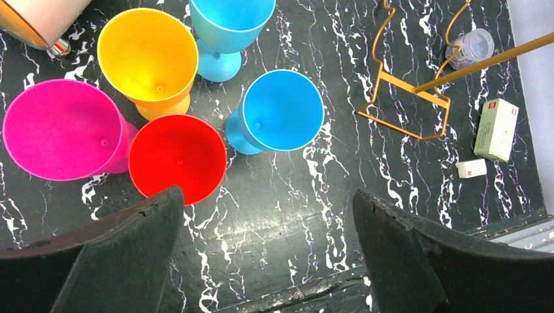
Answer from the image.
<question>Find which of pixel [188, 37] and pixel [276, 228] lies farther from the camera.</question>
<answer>Pixel [276, 228]</answer>
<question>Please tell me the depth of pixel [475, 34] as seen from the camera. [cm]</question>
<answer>Approximately 51.0 cm</answer>
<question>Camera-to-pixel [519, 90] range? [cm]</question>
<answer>Approximately 60.9 cm</answer>
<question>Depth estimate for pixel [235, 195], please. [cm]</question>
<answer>Approximately 42.7 cm</answer>
